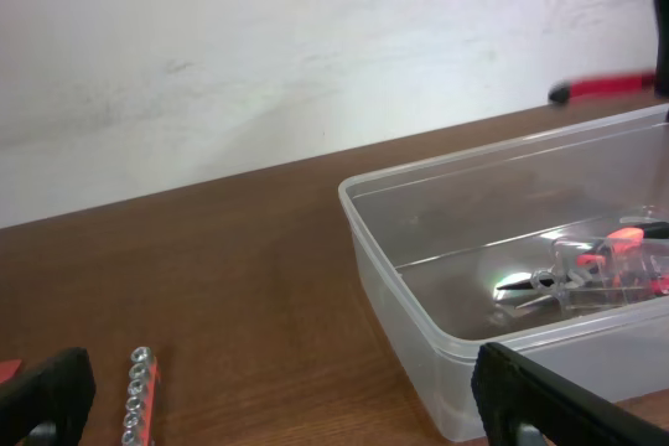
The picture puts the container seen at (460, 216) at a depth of 0.354 m.
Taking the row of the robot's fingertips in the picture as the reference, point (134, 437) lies below it.
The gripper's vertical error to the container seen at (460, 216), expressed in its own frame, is 0.078 m down.
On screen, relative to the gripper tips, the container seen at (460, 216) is higher.
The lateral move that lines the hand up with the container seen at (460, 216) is 0.154 m right.
